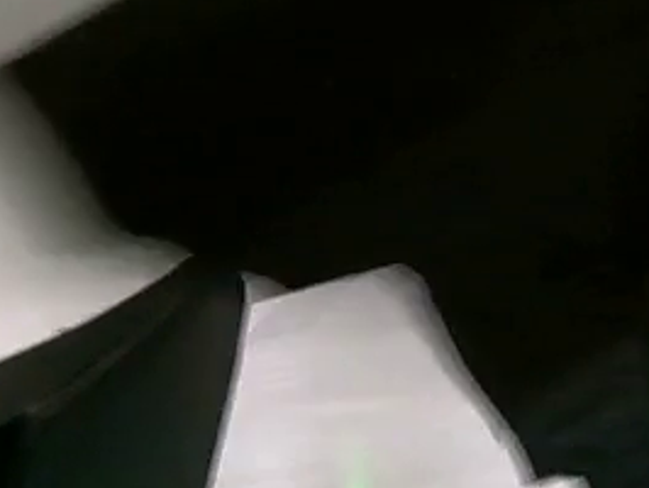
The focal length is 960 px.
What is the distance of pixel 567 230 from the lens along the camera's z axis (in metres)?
0.14

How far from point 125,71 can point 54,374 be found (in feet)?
0.10

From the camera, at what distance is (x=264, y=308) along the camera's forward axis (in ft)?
0.52

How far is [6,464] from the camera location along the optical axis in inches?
3.27

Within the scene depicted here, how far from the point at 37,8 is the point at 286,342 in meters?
0.09

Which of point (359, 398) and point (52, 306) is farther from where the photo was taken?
point (359, 398)

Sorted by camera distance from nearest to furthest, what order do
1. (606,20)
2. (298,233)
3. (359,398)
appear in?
(606,20) → (298,233) → (359,398)

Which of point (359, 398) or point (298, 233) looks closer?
point (298, 233)

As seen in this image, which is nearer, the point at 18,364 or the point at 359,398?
the point at 18,364

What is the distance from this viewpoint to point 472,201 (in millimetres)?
130

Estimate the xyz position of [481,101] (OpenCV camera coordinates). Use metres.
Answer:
(0.018, -0.017, 0.109)

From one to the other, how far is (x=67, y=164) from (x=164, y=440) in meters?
0.04

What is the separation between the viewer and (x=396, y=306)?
159 millimetres

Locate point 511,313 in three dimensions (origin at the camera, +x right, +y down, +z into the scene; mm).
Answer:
(32, 12, 161)

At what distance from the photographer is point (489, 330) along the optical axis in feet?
0.55

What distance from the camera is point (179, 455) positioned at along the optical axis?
0.412 feet

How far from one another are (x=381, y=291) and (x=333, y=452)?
8.5 centimetres

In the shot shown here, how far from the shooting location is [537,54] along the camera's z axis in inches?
4.00

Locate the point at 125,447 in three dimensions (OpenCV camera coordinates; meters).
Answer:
(-0.021, 0.021, 0.108)

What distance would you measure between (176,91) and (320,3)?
0.068 feet

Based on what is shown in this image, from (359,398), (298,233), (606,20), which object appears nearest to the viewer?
(606,20)

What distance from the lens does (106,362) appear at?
103 mm

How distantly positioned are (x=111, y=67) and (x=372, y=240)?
0.05 meters
